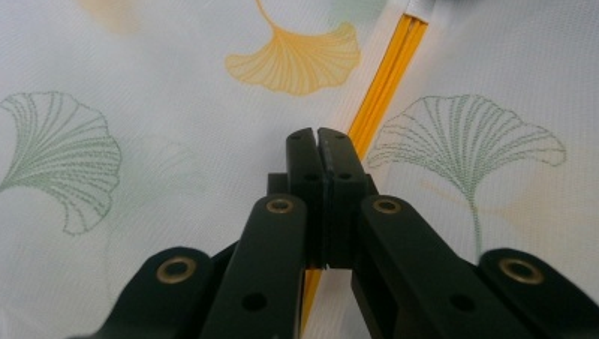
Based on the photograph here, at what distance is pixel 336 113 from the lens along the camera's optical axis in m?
0.122

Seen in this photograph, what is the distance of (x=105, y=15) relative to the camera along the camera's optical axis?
0.423 ft

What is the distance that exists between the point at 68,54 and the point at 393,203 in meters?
0.131

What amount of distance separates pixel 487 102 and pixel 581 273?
6.8cm

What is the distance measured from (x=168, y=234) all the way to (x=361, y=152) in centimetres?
7.1

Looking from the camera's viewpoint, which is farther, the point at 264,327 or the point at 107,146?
the point at 107,146

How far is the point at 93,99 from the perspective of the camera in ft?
0.381

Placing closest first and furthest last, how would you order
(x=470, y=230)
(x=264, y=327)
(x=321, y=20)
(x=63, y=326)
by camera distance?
(x=264, y=327) → (x=63, y=326) → (x=470, y=230) → (x=321, y=20)

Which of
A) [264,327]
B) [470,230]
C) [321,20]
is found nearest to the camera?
[264,327]

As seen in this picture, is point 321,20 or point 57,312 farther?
point 321,20

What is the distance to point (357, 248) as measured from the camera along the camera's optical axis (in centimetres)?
7.2

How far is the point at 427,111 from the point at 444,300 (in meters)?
0.095

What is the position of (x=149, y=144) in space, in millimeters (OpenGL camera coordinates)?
(-53, 9, -112)

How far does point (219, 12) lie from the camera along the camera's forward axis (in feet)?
0.435

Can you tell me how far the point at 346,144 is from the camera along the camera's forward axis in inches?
3.56

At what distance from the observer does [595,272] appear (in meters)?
0.113

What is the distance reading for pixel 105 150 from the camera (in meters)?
0.110

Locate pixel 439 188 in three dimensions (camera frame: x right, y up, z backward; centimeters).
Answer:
(5.0, -0.7, -11.6)

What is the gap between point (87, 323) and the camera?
93 mm

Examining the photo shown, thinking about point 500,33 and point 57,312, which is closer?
point 57,312

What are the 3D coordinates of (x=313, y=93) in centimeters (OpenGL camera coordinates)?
(0.5, 2.9, -12.3)

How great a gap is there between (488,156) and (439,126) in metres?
0.021

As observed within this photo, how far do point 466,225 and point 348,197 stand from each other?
63mm
